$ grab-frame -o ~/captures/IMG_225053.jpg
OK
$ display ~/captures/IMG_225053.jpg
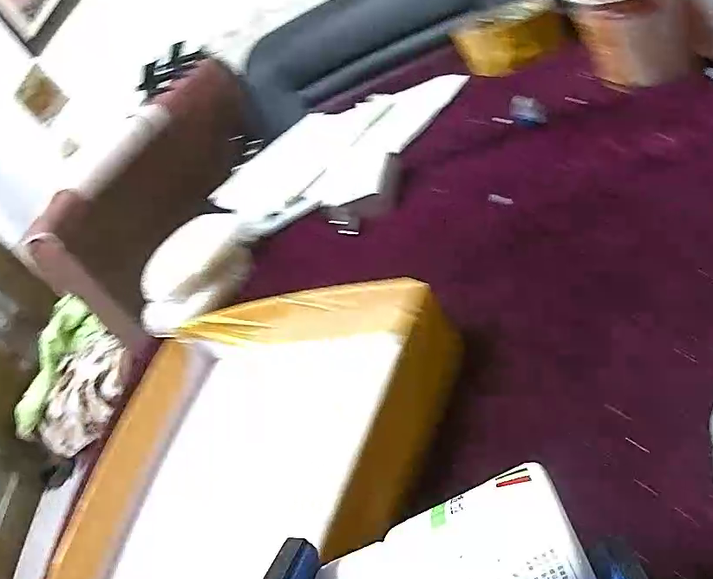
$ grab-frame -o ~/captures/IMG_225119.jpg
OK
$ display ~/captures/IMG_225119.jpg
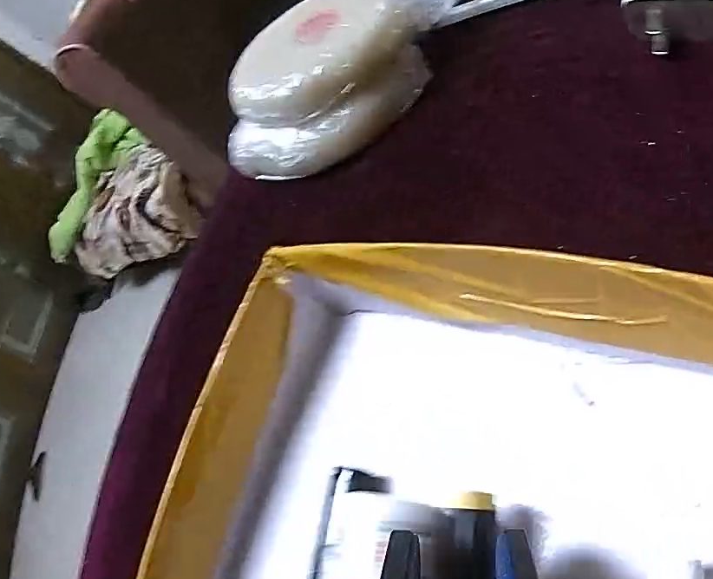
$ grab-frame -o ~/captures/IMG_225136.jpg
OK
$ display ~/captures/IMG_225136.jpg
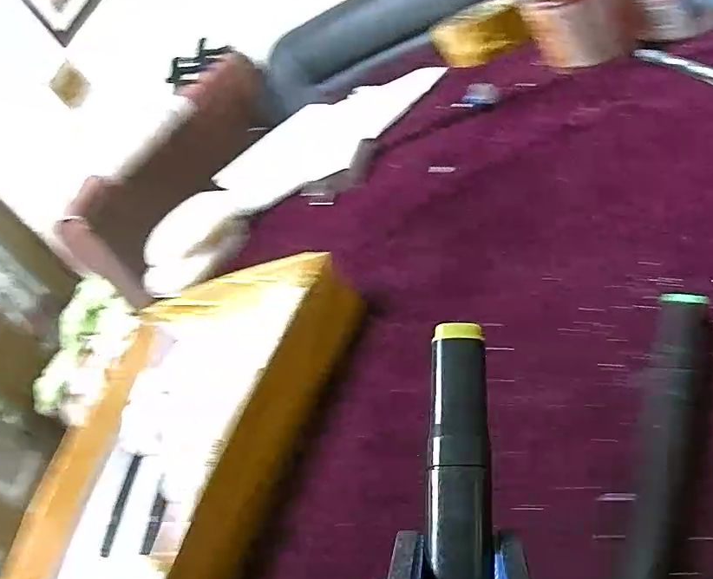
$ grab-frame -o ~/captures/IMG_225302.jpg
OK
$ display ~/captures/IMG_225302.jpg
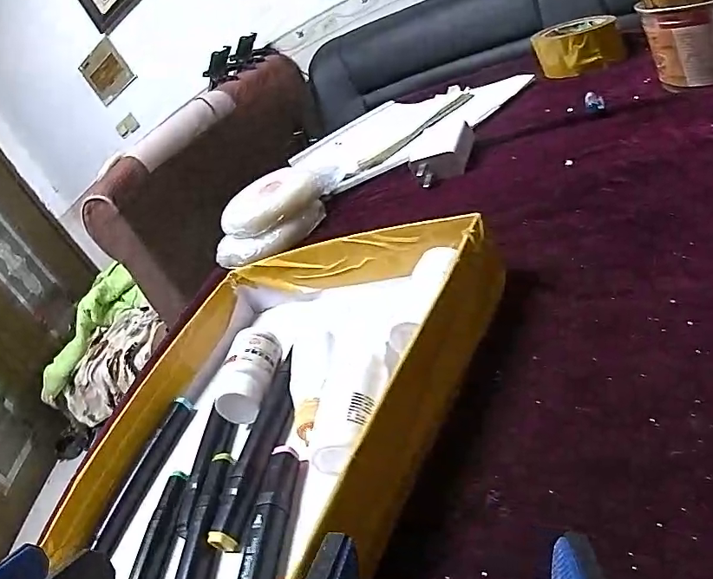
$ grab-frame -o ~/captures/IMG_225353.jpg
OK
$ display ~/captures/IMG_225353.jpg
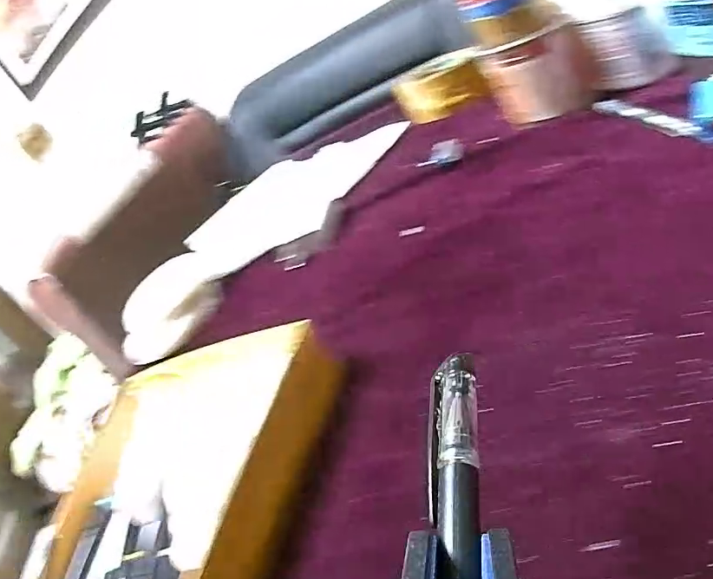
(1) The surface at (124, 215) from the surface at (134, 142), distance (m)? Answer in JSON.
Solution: {"value_m": 0.428}
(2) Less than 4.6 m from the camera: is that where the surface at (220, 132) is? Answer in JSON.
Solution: {"value": true}
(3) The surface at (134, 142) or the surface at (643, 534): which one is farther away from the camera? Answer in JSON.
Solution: {"value": "surface at (134, 142)"}
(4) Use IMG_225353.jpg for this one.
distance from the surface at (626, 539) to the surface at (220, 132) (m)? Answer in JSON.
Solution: {"value_m": 2.050}
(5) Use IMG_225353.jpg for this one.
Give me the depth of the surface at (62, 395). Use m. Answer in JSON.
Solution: {"value_m": 2.134}
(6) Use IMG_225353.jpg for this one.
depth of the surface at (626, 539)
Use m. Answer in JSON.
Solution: {"value_m": 0.150}
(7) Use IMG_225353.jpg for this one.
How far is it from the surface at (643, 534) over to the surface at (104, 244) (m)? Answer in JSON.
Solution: {"value_m": 1.576}
